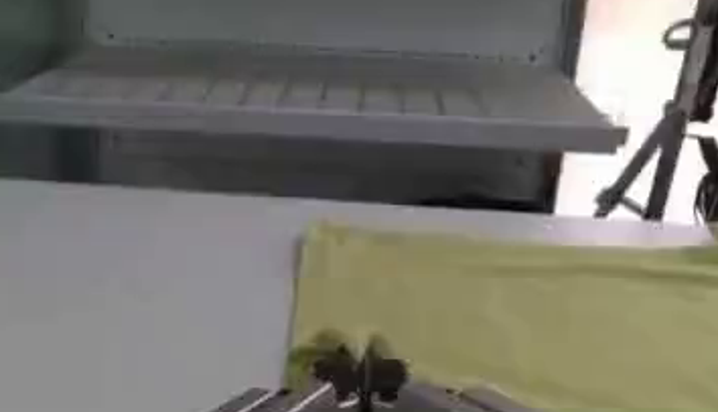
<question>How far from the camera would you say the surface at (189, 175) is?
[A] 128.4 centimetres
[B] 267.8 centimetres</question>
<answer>A</answer>
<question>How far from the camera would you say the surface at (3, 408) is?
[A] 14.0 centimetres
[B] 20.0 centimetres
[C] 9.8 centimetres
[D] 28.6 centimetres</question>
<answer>D</answer>
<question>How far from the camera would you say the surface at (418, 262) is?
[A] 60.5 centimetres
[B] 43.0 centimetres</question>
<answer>B</answer>
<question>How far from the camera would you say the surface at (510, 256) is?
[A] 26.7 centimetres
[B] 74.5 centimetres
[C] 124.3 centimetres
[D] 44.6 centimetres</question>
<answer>D</answer>
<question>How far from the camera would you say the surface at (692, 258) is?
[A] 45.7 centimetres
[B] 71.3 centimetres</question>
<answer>A</answer>
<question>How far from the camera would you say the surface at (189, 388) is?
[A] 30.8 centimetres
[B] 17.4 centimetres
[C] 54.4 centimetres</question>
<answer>A</answer>
